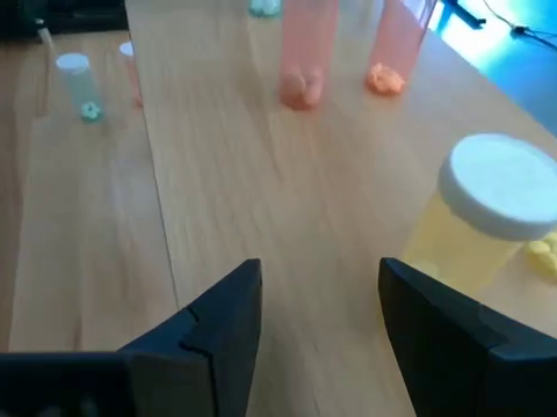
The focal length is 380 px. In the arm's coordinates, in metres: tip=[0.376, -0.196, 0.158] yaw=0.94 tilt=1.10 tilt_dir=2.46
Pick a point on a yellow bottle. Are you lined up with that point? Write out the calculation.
Yellow bottle: at (498, 220)
Where the gripper would land if lowered straight down: (317, 304)
Gap right in the image ≈ 0.028 m
Gap up in the image ≈ -0.011 m, ignoring height (the point only appears above the landing spot because of the viewpoint)
Image right, in the arm's axes = (cos(yaw), sin(yaw)) = (cos(0.94), sin(0.94)) = (0.590, 0.808)
Image up, in the arm's axes = (-sin(yaw), cos(yaw)) = (-0.808, 0.590)
Move = gap right × image right + gap up × image up = 0.028 × (0.590, 0.808) + (-0.011) × (-0.808, 0.590) = (0.025, 0.016) m
Target = tip + move = (0.376, -0.196) + (0.025, 0.016) = (0.401, -0.180) m
Length of the move = √(0.025² + 0.016²) = 0.030 m
Lined up (within 0.02 m)? 0.030 ≥ 0.02, so no
